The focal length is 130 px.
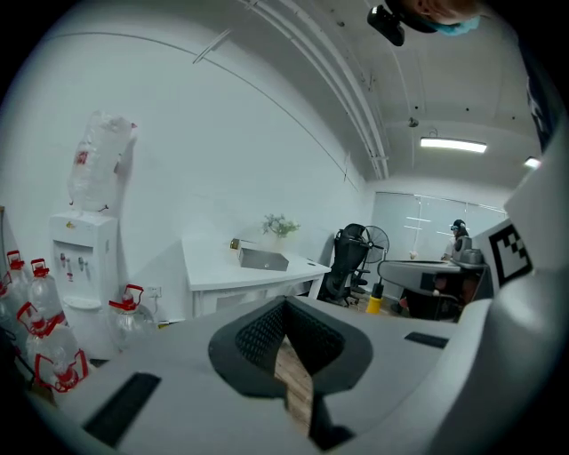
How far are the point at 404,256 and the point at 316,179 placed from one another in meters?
2.619

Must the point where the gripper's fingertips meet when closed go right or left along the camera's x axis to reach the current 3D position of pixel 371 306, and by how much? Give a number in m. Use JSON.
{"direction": "right", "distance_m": 0.120}

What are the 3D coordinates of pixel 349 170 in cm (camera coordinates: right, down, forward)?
(129.0, -114.7, 238.3)

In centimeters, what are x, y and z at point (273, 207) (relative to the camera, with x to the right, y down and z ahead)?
(-10.6, -19.8, 127.6)

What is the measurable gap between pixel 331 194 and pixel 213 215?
1687 mm

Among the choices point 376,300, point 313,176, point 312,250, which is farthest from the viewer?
point 312,250

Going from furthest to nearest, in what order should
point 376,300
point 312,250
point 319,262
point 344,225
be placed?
point 344,225 > point 319,262 > point 312,250 > point 376,300

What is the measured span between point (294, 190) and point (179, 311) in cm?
155.7

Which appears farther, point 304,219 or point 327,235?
point 327,235

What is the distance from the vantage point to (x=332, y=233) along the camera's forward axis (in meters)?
2.186

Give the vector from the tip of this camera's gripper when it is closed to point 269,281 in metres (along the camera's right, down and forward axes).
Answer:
(-0.072, 0.180, 0.452)

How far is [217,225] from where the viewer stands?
37.18 inches

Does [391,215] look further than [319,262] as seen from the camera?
Yes

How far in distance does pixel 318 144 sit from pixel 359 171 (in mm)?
1777

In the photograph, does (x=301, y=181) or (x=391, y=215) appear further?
(x=391, y=215)

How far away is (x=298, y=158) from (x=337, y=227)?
142.2cm

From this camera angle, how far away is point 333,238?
225.9cm

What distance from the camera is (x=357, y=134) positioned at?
254.1 centimetres

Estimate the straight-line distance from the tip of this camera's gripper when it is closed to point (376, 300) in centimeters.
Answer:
14.3

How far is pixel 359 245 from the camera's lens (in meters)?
1.361

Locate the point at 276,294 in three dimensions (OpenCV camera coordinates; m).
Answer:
(-0.102, 0.809, 1.530)

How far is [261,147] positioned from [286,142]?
32.9 cm

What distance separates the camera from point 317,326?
7.2 cm

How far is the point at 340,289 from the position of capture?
1.361m

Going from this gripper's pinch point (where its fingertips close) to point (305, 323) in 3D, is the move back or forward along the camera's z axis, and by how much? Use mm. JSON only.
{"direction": "back", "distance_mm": 28}

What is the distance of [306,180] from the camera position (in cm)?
154.0

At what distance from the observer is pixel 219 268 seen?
522 mm
